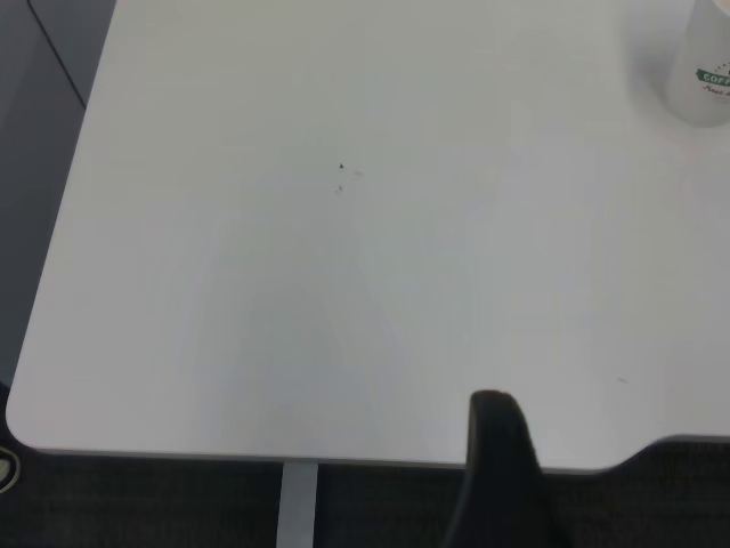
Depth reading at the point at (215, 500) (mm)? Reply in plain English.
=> Roughly 1313 mm from the viewpoint.
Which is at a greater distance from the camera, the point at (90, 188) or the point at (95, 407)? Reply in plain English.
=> It's the point at (90, 188).
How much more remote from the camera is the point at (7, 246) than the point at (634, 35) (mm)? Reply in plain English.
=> My estimate is 351 mm.
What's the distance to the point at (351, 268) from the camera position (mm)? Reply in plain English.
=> Estimated at 546 mm.
